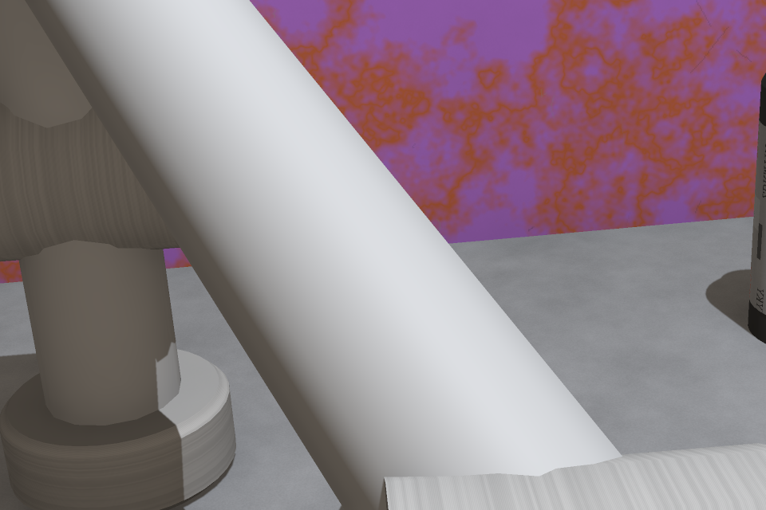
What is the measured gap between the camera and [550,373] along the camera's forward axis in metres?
0.257

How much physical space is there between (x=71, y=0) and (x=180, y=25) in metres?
0.042

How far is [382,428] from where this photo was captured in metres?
0.246

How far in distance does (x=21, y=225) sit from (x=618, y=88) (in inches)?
15.31

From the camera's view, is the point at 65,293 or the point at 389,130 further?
the point at 389,130

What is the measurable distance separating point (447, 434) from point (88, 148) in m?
0.235

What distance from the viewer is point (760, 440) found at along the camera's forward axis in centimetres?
50.2

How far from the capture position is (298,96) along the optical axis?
30.3cm

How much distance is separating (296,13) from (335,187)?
413 millimetres

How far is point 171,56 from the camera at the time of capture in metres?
0.312

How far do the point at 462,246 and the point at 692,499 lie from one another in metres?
0.509

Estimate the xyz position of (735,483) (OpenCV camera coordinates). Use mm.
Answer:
(65, 42, 224)

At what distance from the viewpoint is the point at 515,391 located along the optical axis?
24.5 cm

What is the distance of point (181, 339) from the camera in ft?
2.064

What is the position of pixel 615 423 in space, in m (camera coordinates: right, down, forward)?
(0.100, 0.073, 0.522)

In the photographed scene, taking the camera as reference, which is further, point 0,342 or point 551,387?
point 0,342

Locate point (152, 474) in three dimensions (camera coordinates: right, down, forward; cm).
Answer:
(-8.9, 8.5, 46.8)

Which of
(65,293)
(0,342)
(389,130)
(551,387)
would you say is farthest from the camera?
(389,130)

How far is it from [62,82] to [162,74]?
0.423 feet

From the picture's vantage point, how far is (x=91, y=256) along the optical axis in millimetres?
451

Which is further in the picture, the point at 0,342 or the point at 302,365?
the point at 0,342

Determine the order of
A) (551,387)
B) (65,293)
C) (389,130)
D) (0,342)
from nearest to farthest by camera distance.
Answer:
(551,387), (65,293), (0,342), (389,130)

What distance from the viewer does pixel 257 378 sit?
0.582m
